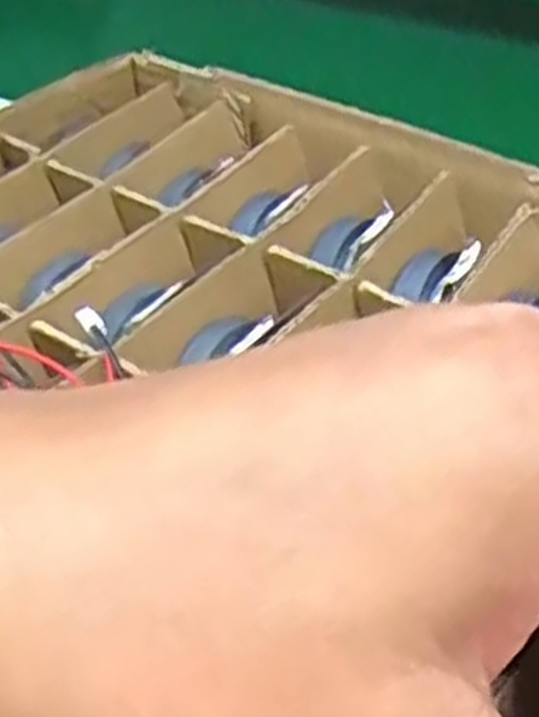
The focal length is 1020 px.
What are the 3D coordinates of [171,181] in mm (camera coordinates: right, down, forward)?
(-31, -55, 315)

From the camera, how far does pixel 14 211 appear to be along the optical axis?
0.309 meters

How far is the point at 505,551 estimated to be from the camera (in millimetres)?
113

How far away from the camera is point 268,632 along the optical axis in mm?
108

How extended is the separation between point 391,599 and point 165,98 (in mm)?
258

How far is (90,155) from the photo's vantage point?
328mm

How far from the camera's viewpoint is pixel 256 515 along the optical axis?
11.1 cm

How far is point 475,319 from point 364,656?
0.042 m

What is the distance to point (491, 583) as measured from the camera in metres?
0.114

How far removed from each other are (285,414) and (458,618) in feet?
0.096

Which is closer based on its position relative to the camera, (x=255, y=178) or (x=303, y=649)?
(x=303, y=649)

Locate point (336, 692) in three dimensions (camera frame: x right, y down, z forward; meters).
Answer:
(0.007, 0.035, 0.109)

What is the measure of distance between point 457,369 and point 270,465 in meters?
0.024

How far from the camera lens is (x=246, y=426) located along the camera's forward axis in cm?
11.7

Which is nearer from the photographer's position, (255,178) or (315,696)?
(315,696)

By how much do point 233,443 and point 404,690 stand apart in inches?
1.26

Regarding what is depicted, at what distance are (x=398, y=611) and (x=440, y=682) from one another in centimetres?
1.0

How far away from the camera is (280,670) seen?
0.354 feet

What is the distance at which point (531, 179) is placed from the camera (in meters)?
0.271

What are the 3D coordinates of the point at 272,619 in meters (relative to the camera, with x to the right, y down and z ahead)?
(0.000, 0.027, 0.108)

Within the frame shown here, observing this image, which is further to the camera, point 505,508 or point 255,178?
point 255,178
